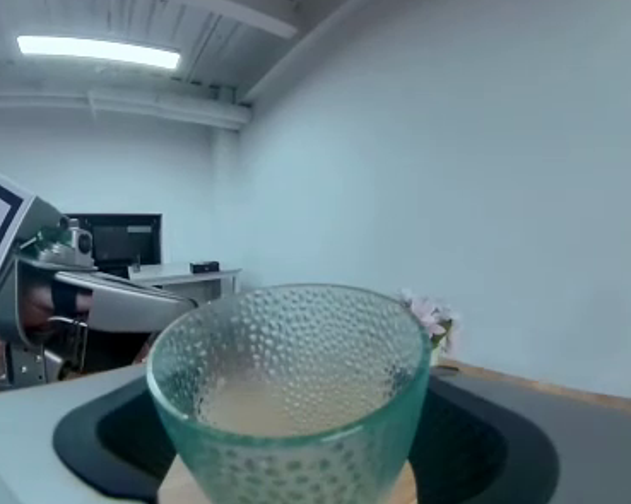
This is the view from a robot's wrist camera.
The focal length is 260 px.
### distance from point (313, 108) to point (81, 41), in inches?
58.7in

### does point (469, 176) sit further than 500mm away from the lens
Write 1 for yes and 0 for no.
1

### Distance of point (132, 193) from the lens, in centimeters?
224.1cm

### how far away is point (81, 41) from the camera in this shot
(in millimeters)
872mm

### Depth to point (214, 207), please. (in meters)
2.737m

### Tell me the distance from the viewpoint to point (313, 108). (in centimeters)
152.5cm

